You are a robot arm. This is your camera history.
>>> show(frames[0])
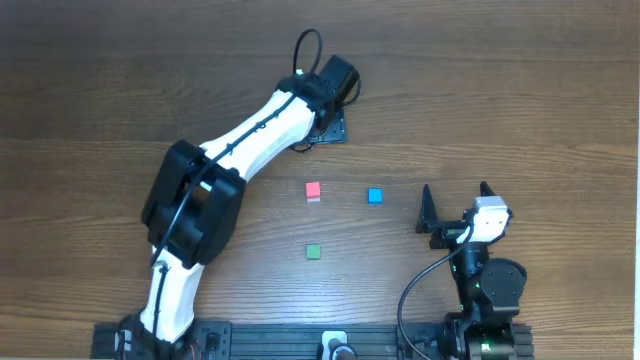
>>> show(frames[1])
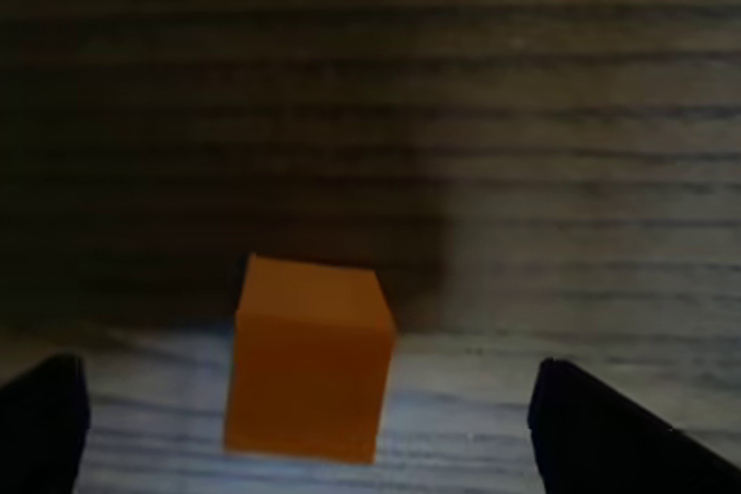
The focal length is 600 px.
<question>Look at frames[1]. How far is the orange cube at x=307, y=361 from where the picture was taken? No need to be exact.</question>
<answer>10 cm.</answer>
